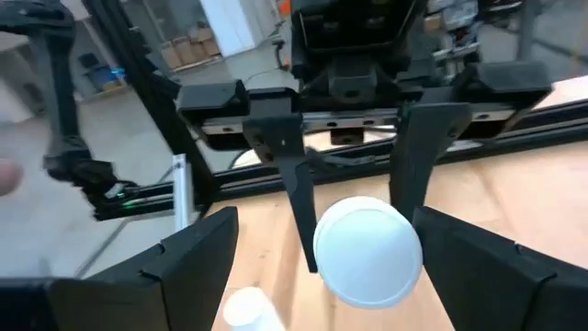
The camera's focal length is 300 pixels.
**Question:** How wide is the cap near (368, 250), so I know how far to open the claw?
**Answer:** Just about 36mm.

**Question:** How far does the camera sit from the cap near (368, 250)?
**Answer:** Depth: 99mm.

